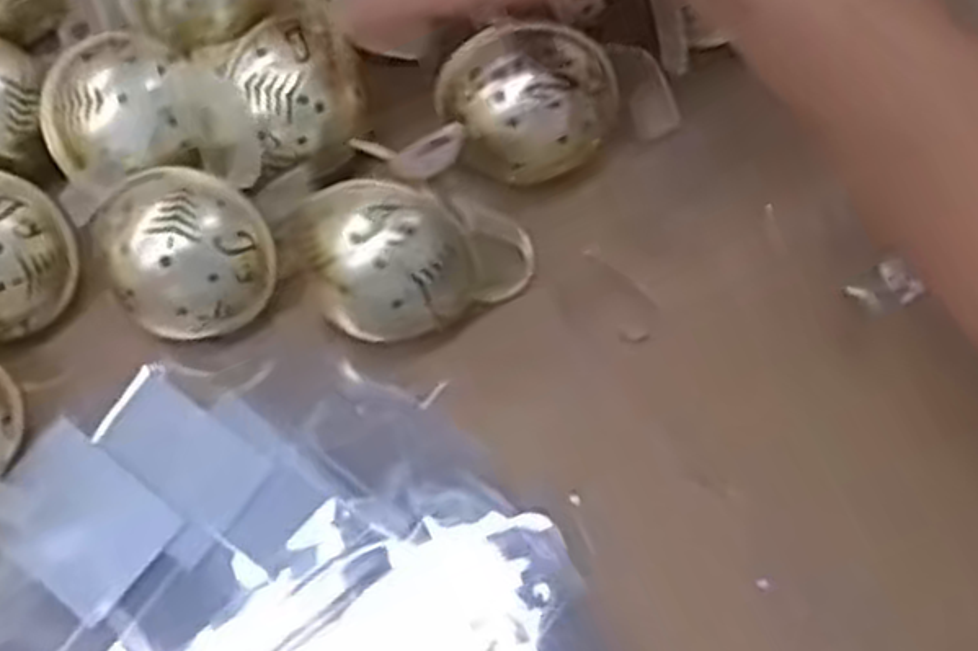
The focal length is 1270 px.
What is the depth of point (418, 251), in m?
0.395
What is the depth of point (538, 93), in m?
0.415
